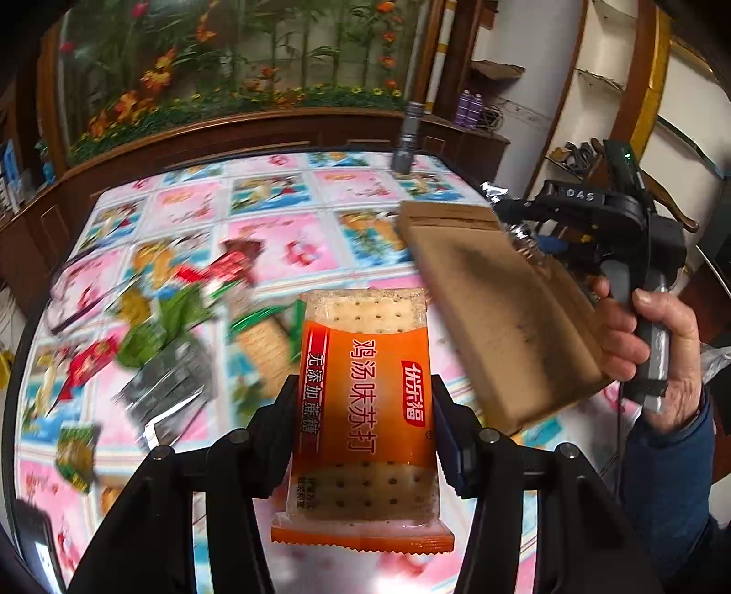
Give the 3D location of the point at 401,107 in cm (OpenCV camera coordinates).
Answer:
(19.1, -102.6, 116.3)

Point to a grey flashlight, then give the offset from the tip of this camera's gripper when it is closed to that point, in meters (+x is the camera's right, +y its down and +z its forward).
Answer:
(407, 142), offset (0.083, -0.356, 0.344)

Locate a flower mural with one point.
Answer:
(229, 92)

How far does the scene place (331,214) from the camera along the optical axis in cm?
37.7

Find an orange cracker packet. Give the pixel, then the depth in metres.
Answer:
[366,411], 0.099 metres

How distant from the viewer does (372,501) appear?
0.079 m

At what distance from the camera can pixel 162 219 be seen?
335mm

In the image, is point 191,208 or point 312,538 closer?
point 312,538

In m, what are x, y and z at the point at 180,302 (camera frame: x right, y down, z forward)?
(-0.161, -0.004, 0.209)

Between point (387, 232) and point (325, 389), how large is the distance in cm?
29.5

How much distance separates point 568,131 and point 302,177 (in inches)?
52.29

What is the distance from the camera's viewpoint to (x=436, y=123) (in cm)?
121.6

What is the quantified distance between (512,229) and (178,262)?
359 millimetres

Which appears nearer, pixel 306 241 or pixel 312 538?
pixel 312 538

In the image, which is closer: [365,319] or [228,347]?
[365,319]

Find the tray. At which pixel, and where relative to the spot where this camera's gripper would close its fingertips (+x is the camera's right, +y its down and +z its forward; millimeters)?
[498, 311], offset (149, -31, 157)

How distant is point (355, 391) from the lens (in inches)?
4.09

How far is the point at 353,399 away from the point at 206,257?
27.8 centimetres

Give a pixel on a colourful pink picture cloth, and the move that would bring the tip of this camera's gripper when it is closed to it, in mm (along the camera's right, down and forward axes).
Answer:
(274,197), offset (-138, -205, 264)

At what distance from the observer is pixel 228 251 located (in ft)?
0.874

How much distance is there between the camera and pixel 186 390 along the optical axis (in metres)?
0.176

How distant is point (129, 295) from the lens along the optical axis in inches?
8.08
